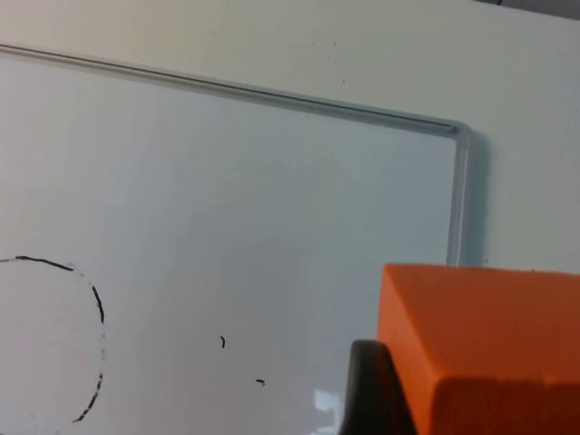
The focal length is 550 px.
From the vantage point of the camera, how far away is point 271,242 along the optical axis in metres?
0.451

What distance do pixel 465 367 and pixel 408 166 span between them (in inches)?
16.21

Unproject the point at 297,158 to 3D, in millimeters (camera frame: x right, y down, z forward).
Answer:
(7, -65, 474)

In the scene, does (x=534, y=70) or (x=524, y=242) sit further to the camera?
(x=534, y=70)

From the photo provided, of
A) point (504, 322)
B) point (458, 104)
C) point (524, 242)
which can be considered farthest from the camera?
point (458, 104)

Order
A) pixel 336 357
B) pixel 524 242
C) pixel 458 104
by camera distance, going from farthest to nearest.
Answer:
pixel 458 104, pixel 524 242, pixel 336 357

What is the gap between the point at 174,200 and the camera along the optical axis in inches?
17.99

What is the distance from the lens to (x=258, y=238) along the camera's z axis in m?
0.451

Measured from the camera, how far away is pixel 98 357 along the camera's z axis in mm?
418

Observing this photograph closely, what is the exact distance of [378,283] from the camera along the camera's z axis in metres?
0.447

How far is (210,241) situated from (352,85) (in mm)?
194

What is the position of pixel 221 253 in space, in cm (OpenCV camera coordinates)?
(-5.5, 1.6, 44.6)

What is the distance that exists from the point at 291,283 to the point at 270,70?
0.199m

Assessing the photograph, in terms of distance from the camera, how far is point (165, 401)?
412 mm

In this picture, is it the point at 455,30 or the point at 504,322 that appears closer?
the point at 504,322

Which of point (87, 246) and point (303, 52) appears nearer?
point (87, 246)

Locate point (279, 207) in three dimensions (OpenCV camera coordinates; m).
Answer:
(-0.008, -0.022, 0.460)

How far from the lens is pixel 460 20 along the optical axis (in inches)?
20.82

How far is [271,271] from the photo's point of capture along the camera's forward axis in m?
0.444

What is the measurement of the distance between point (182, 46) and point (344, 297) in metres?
0.271

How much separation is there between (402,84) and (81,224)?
0.305 metres

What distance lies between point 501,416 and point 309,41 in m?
0.481

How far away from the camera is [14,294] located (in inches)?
16.84
